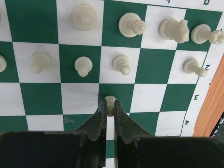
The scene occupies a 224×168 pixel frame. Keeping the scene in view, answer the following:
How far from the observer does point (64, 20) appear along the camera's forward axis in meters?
0.123

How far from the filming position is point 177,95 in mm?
174

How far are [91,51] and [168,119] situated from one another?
4.99 inches

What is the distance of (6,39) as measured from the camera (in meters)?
0.123

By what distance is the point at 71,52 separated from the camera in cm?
13.5

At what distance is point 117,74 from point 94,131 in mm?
85

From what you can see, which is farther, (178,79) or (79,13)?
(178,79)

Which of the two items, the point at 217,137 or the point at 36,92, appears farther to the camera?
the point at 217,137

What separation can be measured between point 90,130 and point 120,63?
0.248 feet

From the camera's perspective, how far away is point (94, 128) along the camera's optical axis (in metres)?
0.081

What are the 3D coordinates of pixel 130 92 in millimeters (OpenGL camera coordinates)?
(20, -9, -162)

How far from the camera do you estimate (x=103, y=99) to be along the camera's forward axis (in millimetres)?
145

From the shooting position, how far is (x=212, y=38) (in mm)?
124

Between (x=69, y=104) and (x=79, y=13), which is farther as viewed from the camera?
(x=69, y=104)

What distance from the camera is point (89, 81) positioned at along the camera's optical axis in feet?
0.492

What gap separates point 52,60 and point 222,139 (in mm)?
261

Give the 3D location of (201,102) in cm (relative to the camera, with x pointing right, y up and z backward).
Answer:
(10.9, -2.3, -18.4)
